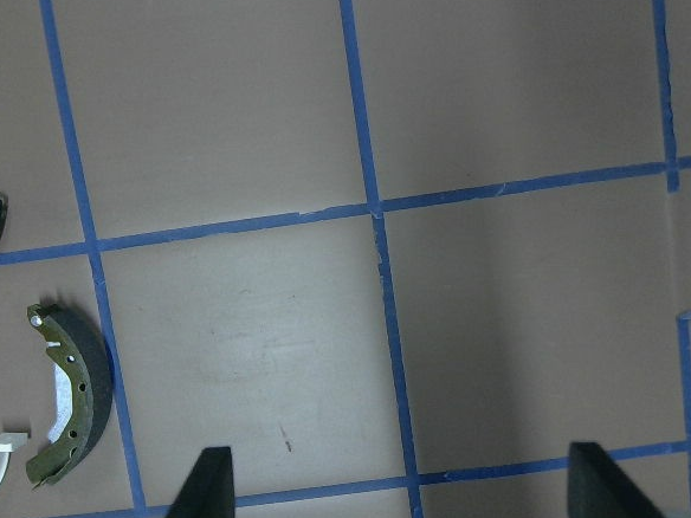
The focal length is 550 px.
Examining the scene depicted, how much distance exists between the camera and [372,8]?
1.424 ft

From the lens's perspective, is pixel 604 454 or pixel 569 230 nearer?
pixel 604 454

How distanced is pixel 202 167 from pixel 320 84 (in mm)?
117

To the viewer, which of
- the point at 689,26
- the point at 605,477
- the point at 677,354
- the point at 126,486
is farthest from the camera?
the point at 126,486

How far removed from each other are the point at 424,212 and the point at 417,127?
0.069 metres

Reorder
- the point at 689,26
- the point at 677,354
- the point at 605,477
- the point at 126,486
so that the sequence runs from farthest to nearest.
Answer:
the point at 126,486
the point at 677,354
the point at 689,26
the point at 605,477

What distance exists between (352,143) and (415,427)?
0.246m

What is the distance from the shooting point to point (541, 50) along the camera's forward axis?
1.421ft

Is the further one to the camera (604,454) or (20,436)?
(20,436)

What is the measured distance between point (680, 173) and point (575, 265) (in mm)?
111

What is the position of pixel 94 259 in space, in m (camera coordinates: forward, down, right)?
(0.464, 0.000, -0.211)

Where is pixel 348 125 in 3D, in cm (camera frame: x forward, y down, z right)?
(44.4, -10.8, 0.2)

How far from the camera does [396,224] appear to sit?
45.1 centimetres

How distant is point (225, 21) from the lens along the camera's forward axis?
1.442 feet

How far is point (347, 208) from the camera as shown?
0.452 meters

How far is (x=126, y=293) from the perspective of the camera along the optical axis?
46.6 centimetres

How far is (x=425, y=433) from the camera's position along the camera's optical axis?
1.541 feet

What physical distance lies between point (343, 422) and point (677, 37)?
1.360 feet

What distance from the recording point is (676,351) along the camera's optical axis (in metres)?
0.454

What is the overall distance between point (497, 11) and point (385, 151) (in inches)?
5.53

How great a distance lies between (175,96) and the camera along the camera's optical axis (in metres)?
0.447

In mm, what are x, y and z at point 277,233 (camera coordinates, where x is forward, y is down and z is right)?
(456, -21, -56)

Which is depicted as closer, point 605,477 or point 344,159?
point 605,477
